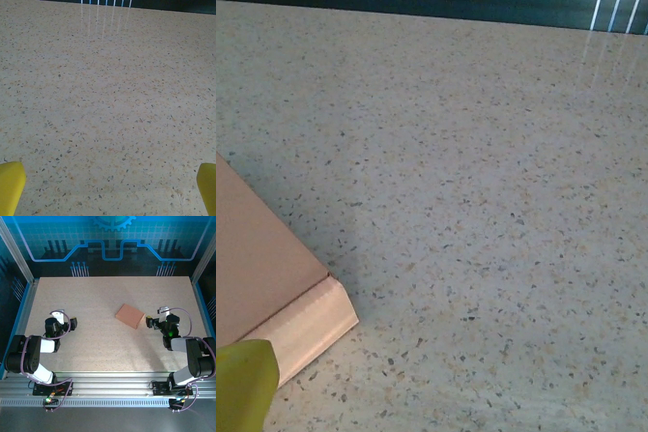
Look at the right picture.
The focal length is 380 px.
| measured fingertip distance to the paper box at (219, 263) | 0.121 m |
